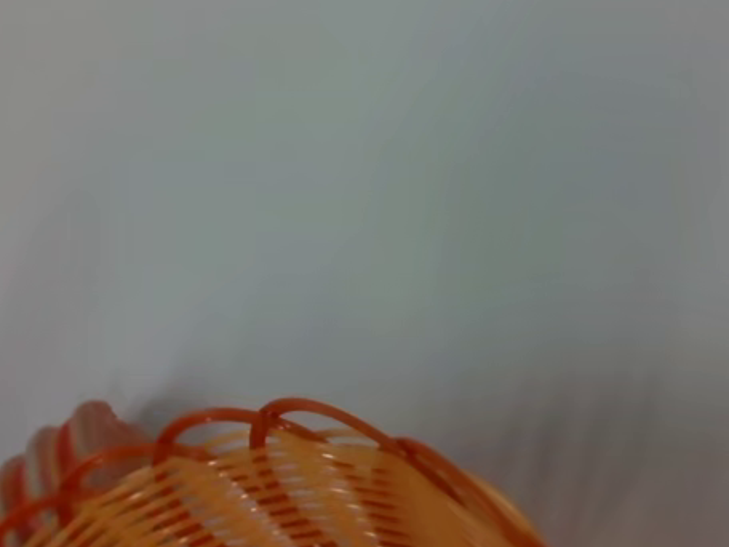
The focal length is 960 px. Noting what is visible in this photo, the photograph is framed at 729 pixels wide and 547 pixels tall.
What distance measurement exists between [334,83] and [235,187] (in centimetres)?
5.8

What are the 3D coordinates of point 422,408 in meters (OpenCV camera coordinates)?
(0.018, 0.042, 0.305)

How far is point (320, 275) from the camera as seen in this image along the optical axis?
1.144 ft

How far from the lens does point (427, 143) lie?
340mm

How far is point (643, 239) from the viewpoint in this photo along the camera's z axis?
0.922 feet

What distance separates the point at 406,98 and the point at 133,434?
0.157 meters

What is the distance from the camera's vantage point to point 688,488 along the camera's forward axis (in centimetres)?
25.1

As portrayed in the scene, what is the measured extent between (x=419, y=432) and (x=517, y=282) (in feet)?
0.183

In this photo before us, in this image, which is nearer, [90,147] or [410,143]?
[410,143]

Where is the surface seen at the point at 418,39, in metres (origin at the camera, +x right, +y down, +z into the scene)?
(0.020, -0.088, 0.360)

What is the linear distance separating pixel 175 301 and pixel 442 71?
5.52 inches

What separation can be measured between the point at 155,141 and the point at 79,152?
0.054 m

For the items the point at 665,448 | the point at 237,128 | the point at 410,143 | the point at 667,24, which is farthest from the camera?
the point at 237,128

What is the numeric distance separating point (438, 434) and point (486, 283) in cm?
4.9

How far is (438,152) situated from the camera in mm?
336

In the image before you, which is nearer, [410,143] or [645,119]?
[645,119]

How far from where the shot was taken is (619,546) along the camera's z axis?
257 millimetres

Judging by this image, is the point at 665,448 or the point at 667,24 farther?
the point at 667,24

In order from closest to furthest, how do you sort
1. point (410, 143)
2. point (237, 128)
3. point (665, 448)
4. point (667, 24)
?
1. point (665, 448)
2. point (667, 24)
3. point (410, 143)
4. point (237, 128)

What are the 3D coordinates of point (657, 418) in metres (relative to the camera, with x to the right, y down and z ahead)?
(0.079, 0.039, 0.262)

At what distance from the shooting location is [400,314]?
32.2 cm

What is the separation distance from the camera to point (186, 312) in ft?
1.256

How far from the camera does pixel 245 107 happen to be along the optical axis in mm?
404
